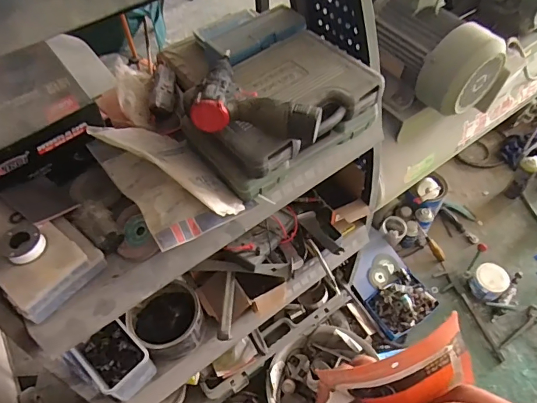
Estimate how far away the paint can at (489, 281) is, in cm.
145.0
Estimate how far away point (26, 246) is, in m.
0.583
